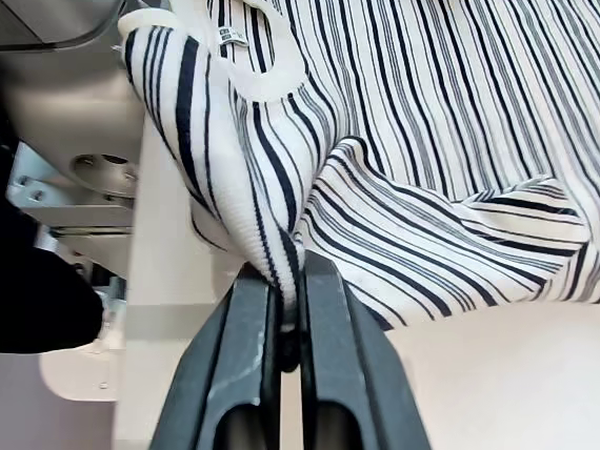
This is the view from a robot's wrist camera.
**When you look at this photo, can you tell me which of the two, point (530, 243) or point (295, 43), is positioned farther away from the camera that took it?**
point (295, 43)

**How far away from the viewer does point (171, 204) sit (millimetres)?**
152 millimeters

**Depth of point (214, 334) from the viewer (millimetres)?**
64 millimeters

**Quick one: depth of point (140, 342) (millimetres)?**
139 millimeters

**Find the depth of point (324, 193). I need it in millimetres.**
152 millimeters

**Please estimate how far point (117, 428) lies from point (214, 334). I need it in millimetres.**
102 millimeters

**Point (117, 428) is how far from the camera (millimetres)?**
124 millimeters

